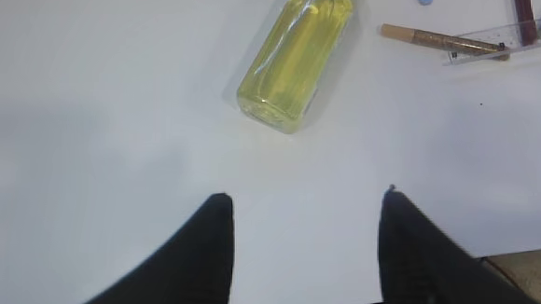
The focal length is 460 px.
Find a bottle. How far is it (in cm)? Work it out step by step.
Pixel: (278, 86)
Edge pixels: (280, 15), (336, 41)
Size in the image = sqrt((336 - 280)^2 + (41 - 15)^2) = 62 px
Real size ≈ 5.6 cm
Depth = focal length * real size / size in the image = 460 * 5.6 / 62 = 41.5 cm
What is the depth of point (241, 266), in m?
0.394
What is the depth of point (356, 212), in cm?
41.2
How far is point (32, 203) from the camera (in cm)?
40.5
